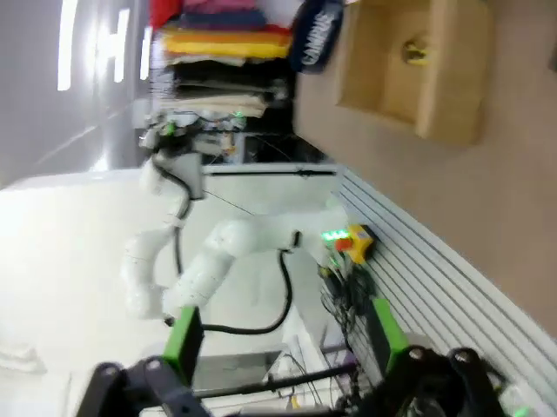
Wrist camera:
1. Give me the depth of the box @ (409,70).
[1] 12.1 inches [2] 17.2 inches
2
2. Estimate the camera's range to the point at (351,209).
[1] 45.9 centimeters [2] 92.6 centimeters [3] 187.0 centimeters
2
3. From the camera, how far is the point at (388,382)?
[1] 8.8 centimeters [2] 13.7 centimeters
1
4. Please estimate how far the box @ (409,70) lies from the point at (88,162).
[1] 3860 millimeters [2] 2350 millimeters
1
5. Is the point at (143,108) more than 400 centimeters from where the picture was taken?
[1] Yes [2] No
1
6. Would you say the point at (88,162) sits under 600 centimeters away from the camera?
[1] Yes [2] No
1
